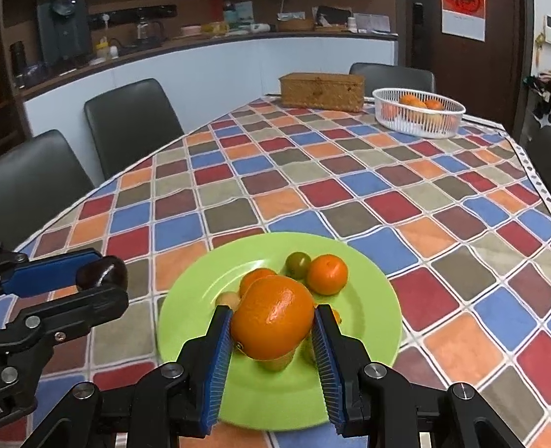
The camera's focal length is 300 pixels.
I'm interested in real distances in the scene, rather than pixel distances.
the spot at (x=497, y=168) to the spot at (x=191, y=405) straight line = 27.9 in
nearest to cam (the spot at (x=278, y=365)|the spot at (x=485, y=80)) = the spot at (x=278, y=365)
depth to the spot at (x=348, y=96) = 32.7 in
closer to camera (the spot at (x=191, y=405) vs the spot at (x=54, y=391)) = the spot at (x=191, y=405)
depth of the spot at (x=497, y=168) = 20.9 in
the spot at (x=242, y=387) depth (from camera) = 8.4 in
